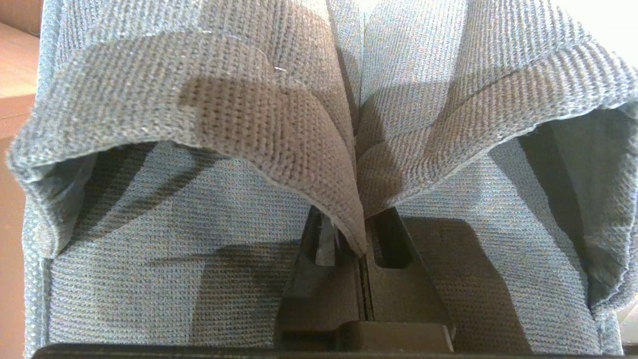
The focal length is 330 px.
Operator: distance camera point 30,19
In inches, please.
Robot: around 13.5 in
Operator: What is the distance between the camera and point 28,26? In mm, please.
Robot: around 349 mm
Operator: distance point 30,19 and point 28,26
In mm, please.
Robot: around 12 mm
